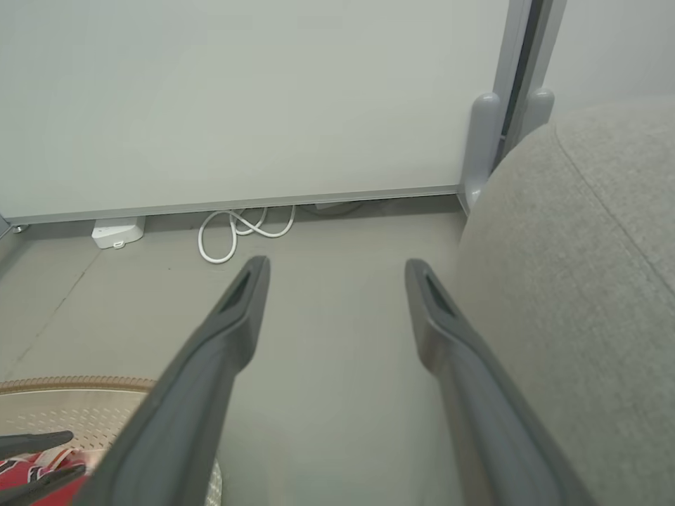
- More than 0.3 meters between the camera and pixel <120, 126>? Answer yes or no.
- Yes.
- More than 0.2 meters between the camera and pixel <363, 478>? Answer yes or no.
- Yes.
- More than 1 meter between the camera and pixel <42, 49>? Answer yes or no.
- No.
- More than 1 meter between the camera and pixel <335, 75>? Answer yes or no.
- No.
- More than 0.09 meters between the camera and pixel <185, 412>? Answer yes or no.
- No.
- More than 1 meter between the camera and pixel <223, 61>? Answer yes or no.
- No.
